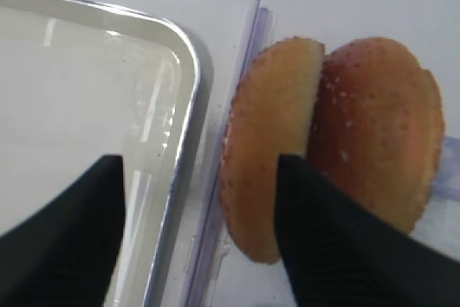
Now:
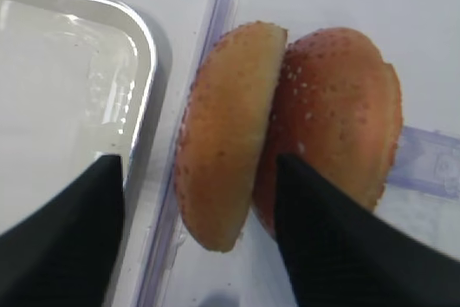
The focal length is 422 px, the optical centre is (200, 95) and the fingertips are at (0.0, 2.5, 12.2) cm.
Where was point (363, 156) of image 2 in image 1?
[406, 161]
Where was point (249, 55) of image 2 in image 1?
[287, 72]
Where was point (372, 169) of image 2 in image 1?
[416, 174]
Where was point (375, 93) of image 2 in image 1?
[414, 99]
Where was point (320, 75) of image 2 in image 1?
[358, 83]
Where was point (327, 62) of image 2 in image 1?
[364, 70]
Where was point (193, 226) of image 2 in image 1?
[238, 238]
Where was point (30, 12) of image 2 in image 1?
[76, 30]
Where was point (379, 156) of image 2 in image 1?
[423, 161]
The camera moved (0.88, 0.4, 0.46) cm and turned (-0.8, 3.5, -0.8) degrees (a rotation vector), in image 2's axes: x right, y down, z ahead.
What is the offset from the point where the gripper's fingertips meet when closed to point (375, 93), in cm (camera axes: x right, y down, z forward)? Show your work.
In image 1: (414, 99)
Lens distortion: small
With the camera's turn undone = (414, 99) rotated by (0.8, -3.5, 0.8) degrees = (382, 96)
Disparity in x = 382 − 375 = 7 px, too small to triangulate
Depth by eye ≈ 14.3 cm
Right of the camera = (x − centre x) × depth ÷ focal length = (375 − 200) × 14.3 ÷ 422 = 5.9 cm
Down from the camera = (y − centre y) × depth ÷ focal length = (93 − 95) × 14.3 ÷ 422 = -0.1 cm
Offset = (right, down, depth) − fingertips = (5.9, -0.1, 14.3) − (0.0, 2.5, 12.2) = (5.9, -2.6, 2.1) cm
Between the fingers? no
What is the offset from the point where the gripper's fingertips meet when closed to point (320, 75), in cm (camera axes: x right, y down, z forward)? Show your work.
In image 1: (358, 83)
Lens distortion: small
With the camera's turn undone = (358, 83) rotated by (0.8, -3.5, 0.8) degrees = (329, 79)
Disparity in x = 329 − 320 = 9 px, too small to triangulate
Depth by eye ≈ 15.3 cm
Right of the camera = (x − centre x) × depth ÷ focal length = (320 − 200) × 15.3 ÷ 422 = 4.4 cm
Down from the camera = (y − centre y) × depth ÷ focal length = (75 − 95) × 15.3 ÷ 422 = -0.7 cm
Offset = (right, down, depth) − fingertips = (4.4, -0.7, 15.3) − (0.0, 2.5, 12.2) = (4.4, -3.2, 3.1) cm
Between the fingers? no
